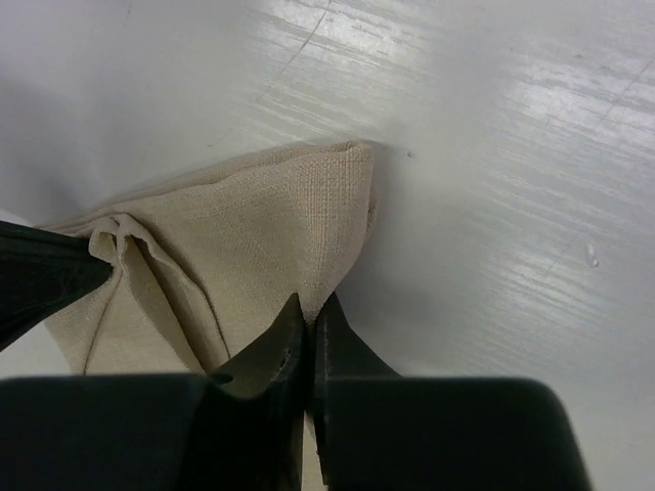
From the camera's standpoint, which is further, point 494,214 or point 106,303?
point 106,303

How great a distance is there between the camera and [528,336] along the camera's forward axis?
0.13m

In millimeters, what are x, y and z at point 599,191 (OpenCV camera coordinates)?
(75, -16, 111)

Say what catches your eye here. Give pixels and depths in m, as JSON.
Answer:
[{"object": "napkin", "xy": [277, 226], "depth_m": 0.135}]

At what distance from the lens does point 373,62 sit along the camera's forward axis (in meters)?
0.11

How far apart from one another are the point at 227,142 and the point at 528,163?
9.5cm

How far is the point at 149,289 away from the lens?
162 millimetres

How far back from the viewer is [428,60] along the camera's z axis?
11.0 cm

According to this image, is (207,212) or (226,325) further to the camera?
(226,325)

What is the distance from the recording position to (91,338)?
0.607 feet

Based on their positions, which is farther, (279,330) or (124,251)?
(124,251)

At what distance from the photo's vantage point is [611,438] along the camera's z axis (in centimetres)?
14.0

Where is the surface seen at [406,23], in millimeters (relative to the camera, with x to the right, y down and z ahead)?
(21, -61, 108)

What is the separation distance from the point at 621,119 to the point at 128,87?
0.15 m

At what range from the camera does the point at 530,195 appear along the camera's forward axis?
116 millimetres

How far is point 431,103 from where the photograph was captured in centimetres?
11.4

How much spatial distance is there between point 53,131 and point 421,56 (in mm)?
142

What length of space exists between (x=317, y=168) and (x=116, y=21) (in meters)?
0.09
